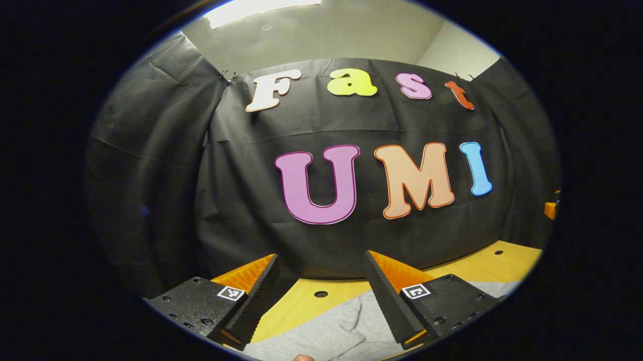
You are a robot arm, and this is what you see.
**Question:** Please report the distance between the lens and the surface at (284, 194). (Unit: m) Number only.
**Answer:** 0.599

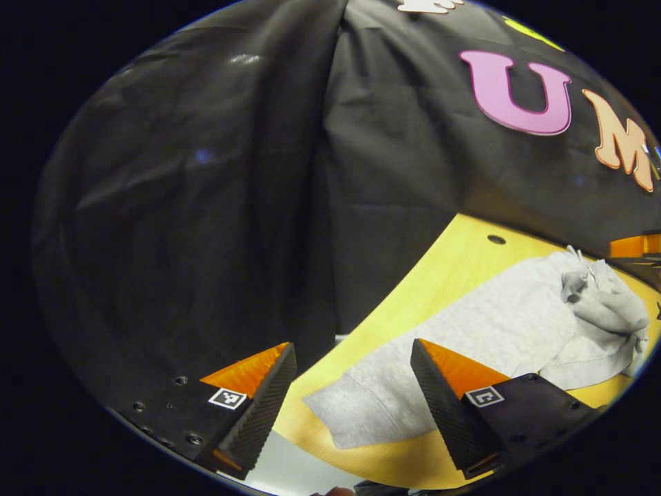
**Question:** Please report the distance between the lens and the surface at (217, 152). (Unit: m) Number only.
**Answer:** 0.302

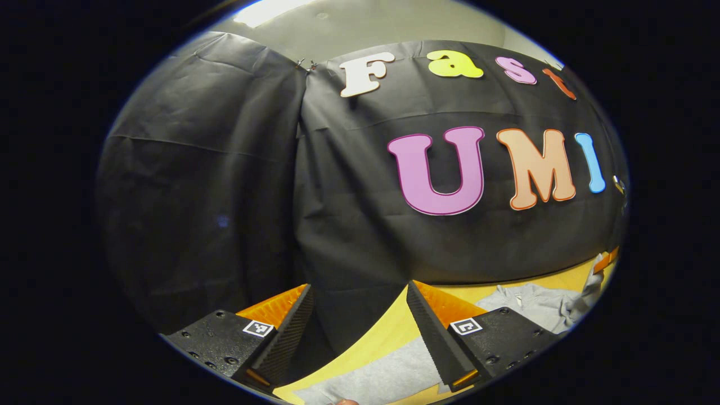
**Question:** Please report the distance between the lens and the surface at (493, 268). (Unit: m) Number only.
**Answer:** 0.475

